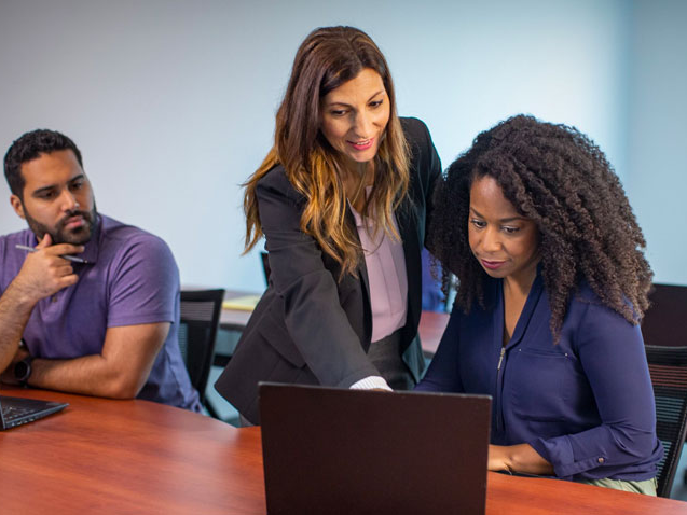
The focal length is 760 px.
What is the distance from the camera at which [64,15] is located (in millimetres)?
3507

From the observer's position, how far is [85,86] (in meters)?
3.64

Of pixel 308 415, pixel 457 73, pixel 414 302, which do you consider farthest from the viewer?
pixel 457 73

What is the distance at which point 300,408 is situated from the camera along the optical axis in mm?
1034

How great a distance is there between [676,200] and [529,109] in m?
1.45

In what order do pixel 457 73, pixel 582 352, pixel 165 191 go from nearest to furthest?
pixel 582 352 → pixel 165 191 → pixel 457 73

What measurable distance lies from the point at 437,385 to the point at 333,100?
667mm

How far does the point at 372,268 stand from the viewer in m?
1.76

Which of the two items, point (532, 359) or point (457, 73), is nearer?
point (532, 359)

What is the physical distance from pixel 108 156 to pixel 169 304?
1927 mm

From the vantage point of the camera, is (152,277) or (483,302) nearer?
(483,302)

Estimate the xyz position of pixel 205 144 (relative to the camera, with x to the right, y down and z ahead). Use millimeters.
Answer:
(-761, -622, 4184)

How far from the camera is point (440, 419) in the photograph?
98 centimetres

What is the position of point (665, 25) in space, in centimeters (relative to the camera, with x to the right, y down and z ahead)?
(247, -178, 582)

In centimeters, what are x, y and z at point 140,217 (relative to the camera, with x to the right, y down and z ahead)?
(-106, -21, 397)

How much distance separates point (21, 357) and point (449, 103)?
3.57 meters

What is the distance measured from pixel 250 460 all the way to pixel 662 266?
524 centimetres

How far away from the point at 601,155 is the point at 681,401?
0.55 meters

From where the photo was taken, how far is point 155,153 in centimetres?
399

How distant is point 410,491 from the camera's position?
1.05 m

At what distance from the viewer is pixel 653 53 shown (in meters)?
5.90

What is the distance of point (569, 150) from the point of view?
4.80 feet

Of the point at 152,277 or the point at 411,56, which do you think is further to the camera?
the point at 411,56
